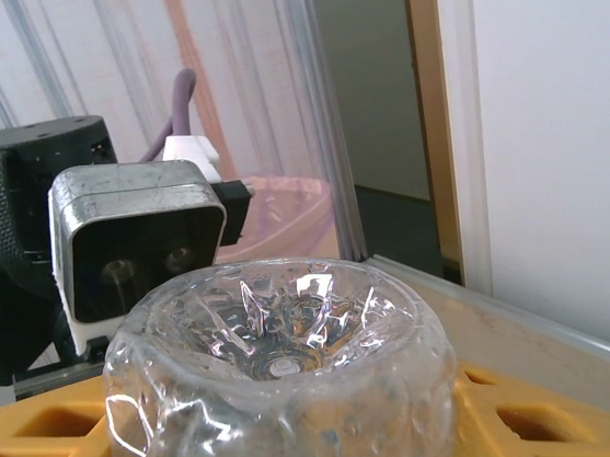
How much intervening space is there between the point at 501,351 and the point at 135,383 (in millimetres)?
696

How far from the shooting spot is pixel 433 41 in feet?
2.376

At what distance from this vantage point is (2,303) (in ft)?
0.676

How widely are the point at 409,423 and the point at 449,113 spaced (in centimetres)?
77.5

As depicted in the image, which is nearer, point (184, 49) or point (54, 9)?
point (54, 9)

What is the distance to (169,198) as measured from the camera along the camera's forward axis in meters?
0.117

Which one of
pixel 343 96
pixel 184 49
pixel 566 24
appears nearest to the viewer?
pixel 566 24

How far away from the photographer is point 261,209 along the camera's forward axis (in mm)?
711

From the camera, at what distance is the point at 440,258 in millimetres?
942

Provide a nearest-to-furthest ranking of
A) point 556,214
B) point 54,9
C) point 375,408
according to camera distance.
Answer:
point 375,408 → point 54,9 → point 556,214

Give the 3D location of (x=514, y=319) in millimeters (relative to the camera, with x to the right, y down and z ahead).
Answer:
(346, 150, 717)

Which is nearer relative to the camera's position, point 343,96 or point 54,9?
point 54,9

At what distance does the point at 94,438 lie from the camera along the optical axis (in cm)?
6.2

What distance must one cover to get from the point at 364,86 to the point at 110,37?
2.402 meters

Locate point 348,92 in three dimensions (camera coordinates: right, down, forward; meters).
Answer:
(0.306, -0.951, 3.015)

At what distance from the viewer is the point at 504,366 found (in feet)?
2.087

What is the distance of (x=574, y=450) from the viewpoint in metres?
0.059

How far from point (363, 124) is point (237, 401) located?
311.0cm

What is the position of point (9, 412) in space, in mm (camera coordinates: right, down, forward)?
(-48, 30, 68)

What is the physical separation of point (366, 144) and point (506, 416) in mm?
3134

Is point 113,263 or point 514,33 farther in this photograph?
point 514,33

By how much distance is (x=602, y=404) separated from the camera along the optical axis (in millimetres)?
546

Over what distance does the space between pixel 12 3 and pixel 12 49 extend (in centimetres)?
6.1
